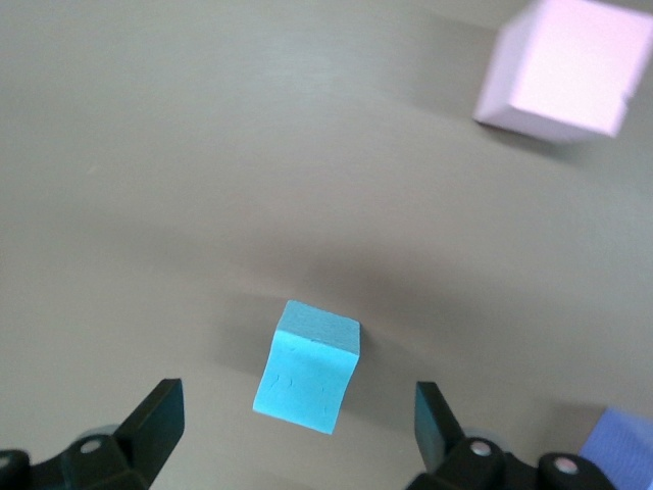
Prompt: What distance is pixel 0,183 from the camera at in mm? Leave out the unit.
Response: 312

Prompt: I want to know how far pixel 545,253 is from the camera. Give it in mm. Leave out the unit.
Response: 294

Prompt: What is the direct line distance between pixel 258,69 and pixel 327,470 in mm? Leave out the unit.
Response: 331

Prompt: the depth at pixel 443,76 in mm? Leave out the unit.
Response: 276

Prompt: Give me the depth of pixel 367,23. Give it in mm. Leave out the unit.
Response: 273

